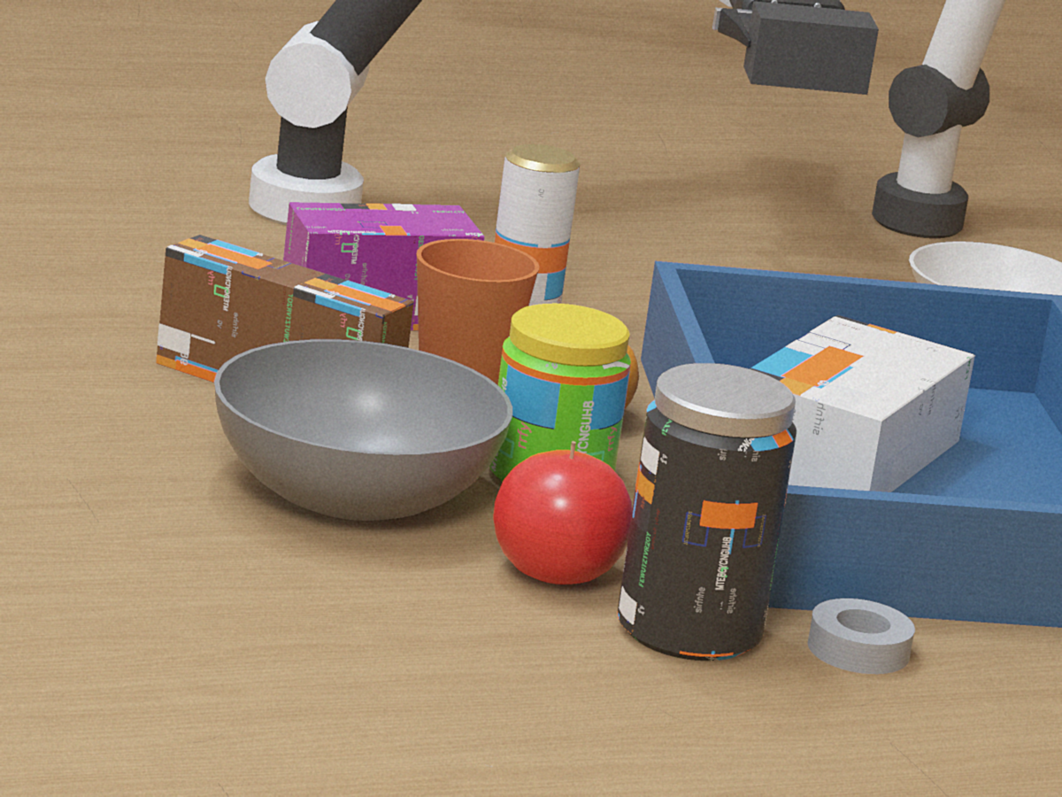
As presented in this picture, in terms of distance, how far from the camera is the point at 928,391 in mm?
2075

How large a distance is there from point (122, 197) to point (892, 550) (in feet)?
2.668

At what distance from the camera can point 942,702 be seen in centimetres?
179.2

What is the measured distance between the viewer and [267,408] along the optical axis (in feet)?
6.541

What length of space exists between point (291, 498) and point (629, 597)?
228 mm

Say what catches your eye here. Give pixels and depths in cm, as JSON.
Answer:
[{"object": "box", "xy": [869, 404], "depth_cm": 202.9}, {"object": "bowl", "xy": [361, 416], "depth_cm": 202.1}]

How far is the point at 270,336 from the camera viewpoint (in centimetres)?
207.2

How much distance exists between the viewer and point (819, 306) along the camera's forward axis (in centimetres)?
223.2

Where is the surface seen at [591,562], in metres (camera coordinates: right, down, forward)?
(0.036, 0.096, 1.846)

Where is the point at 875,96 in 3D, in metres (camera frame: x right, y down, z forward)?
(0.326, -0.285, 2.982)

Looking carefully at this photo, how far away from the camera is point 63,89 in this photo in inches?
105.60

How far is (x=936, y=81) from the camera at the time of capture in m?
2.545

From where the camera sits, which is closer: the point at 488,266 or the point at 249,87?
the point at 488,266

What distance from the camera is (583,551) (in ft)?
6.032

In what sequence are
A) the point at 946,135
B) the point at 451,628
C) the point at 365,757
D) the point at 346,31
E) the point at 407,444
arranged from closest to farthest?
the point at 365,757, the point at 451,628, the point at 407,444, the point at 346,31, the point at 946,135

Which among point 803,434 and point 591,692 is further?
point 803,434

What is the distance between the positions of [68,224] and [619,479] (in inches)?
26.09

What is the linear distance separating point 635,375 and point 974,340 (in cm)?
28.9
